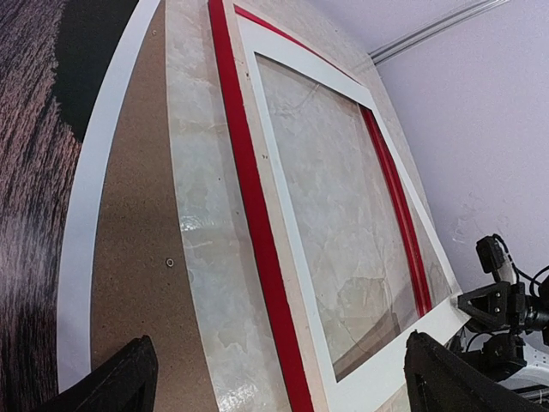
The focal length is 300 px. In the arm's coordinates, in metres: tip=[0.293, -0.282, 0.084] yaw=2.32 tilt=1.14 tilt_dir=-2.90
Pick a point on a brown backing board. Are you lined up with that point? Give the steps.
Brown backing board: pixel (141, 296)
Where the gripper would land if it went straight down: (177, 350)
Error right in the picture ≈ -0.023 m
Error up in the picture ≈ 0.025 m
Picture right, in the arm's axes = (cos(yaw), sin(yaw)) = (cos(2.32), sin(2.32)) = (-0.681, 0.732)
Picture up, in the arm's axes = (-sin(yaw), cos(yaw)) = (-0.732, -0.681)
Move = error right · picture right + error up · picture up = -0.023 · (-0.681, 0.732) + 0.025 · (-0.732, -0.681) = (-0.003, -0.034) m
New position = tip + move = (0.293, -0.282) + (-0.003, -0.034) = (0.290, -0.316) m
Length of the move = √((-0.003)² + (-0.034)²) = 0.034 m
Lined up (within 0.02 m)? 0.034 ≥ 0.02, so no
